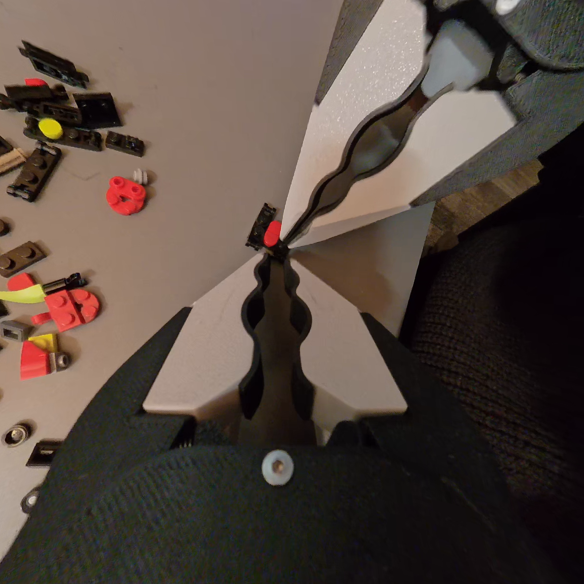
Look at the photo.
the red round plate @ (125, 195) to the spot at pixel (323, 388) straight line	12.7 centimetres
est. distance the red studded plate @ (73, 308) to the grey table @ (188, 71)	14.8 centimetres
the red studded plate @ (73, 308) depth from viewpoint	11.0 centimetres
camera-to-black studded plate @ (259, 227) distance	15.1 centimetres
